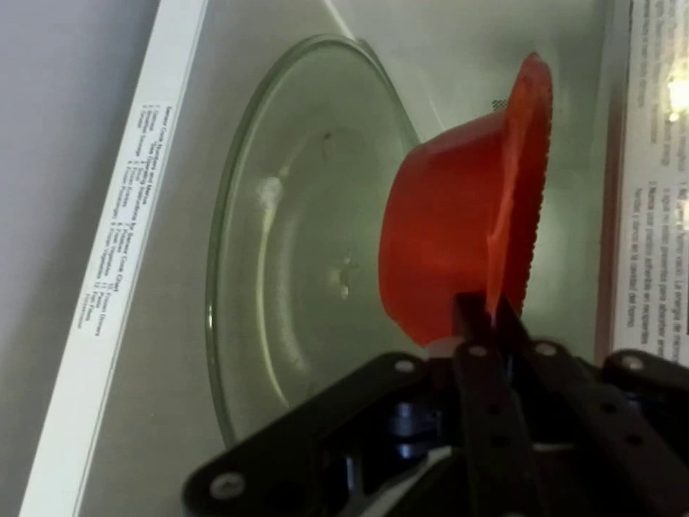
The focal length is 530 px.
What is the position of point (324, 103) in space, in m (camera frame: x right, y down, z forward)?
(-0.014, -0.114, 0.391)

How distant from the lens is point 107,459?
257 mm

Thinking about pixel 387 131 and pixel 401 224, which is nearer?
pixel 401 224

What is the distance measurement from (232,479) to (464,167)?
12.2 centimetres

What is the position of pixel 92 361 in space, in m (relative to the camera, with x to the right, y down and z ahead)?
(-0.118, 0.049, 0.259)

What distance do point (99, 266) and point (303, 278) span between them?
5.82 inches

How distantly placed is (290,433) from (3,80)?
240mm

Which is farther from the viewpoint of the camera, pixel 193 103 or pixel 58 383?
pixel 193 103

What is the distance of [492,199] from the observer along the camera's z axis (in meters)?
0.158

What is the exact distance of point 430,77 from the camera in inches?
20.01

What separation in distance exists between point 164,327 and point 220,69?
0.147m

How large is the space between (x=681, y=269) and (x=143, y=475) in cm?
26.3

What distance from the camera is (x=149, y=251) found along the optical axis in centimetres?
26.8

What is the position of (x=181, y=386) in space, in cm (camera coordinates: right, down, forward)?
(-8.7, 7.0, 29.4)

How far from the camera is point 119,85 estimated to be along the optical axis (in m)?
0.311

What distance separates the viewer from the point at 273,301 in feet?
1.155

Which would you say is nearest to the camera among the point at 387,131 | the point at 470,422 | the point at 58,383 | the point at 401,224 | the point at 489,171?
the point at 470,422

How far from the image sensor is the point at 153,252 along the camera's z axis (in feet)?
0.889

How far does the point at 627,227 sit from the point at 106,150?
0.885ft

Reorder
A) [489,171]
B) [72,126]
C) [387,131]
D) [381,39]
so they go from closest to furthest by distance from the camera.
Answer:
[489,171] → [72,126] → [381,39] → [387,131]

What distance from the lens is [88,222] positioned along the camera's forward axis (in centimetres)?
30.0

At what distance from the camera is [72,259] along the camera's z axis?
0.959ft

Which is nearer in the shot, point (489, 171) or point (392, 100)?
point (489, 171)
